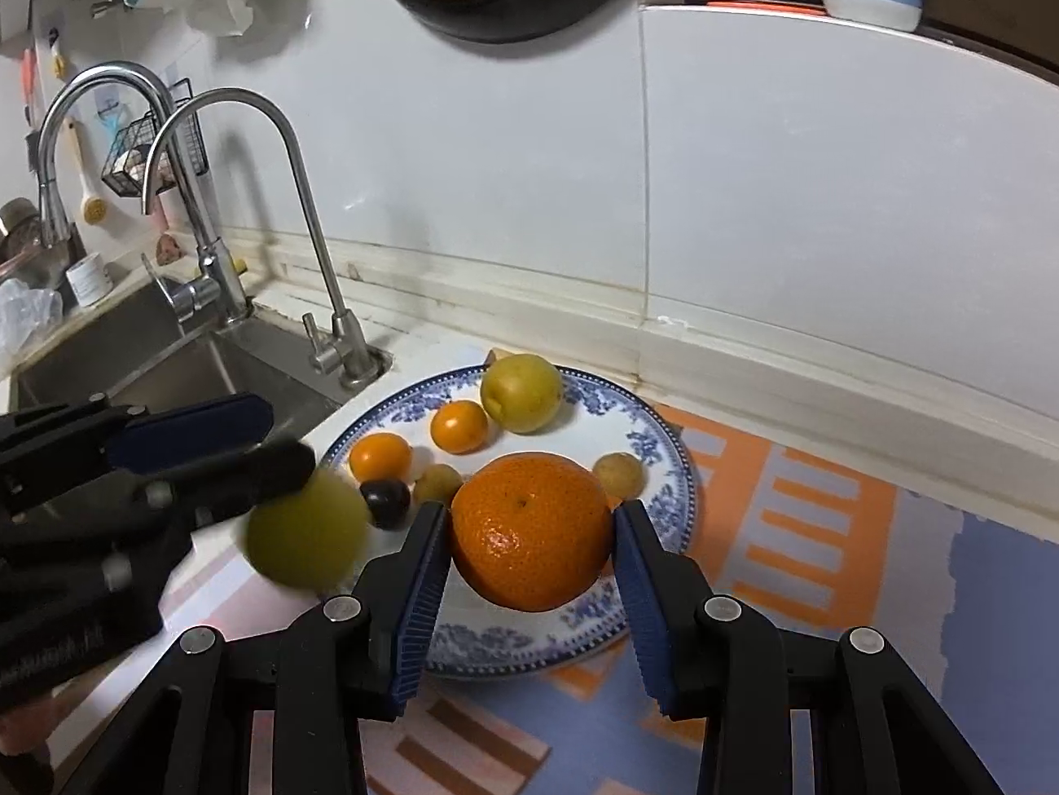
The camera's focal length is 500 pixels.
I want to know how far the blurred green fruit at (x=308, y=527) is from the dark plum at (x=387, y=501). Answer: The distance is about 13.0 centimeters.
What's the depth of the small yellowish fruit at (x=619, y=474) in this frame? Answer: 25.2 centimeters from the camera.
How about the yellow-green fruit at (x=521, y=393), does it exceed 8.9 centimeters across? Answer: no
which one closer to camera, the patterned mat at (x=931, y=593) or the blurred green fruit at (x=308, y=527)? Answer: The blurred green fruit.
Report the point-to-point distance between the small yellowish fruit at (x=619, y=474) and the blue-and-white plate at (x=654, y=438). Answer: Straight line: 4.3 centimeters.
